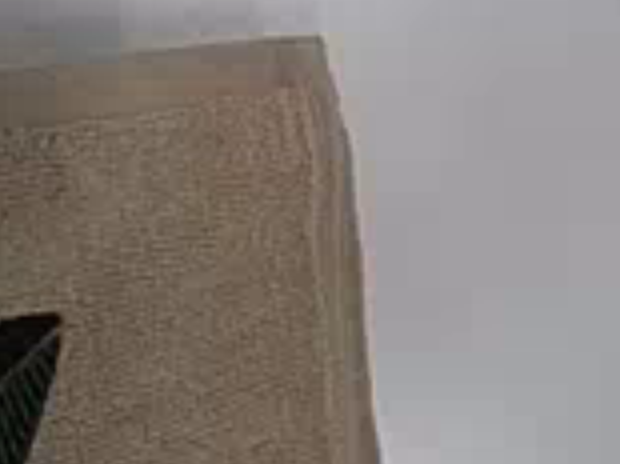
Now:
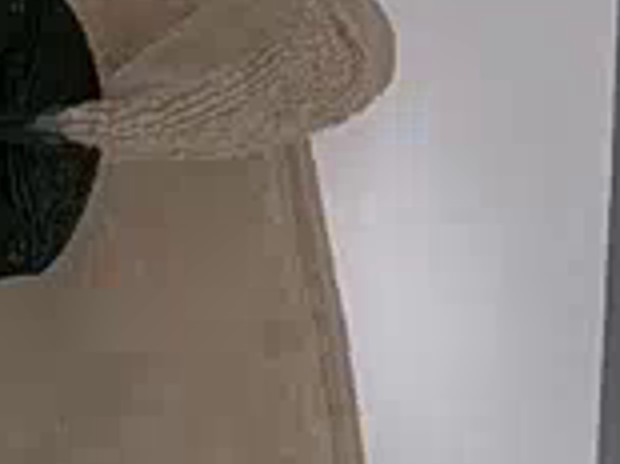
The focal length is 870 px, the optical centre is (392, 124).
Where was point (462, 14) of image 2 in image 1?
[478, 449]
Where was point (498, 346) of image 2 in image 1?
out of view
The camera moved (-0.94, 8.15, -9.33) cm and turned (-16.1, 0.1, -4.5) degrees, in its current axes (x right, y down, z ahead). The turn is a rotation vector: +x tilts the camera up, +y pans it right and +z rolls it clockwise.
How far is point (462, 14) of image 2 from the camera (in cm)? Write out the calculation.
Match in image 1: (478, 449)
Lens distortion: small
With the camera's turn undone = (478, 449) rotated by (16.1, -0.1, 4.5) degrees = (456, 196)
Disparity in y = 196 - 14 = 182 px
Pixels from centre = 196 - 124 = 72 px
Depth = (focal length · move down - pixels from centre · move ahead) / disparity = (870 · 8.15 - 72 · (-9.33)) / 182 = (7090.5 - (-671.76)) / 182 = 7762.26 / 182 = 42.6 cm
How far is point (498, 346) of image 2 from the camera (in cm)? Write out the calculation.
Match in image 1: out of view, so can't triangulate
Depth by eye ≈ 49.8 cm
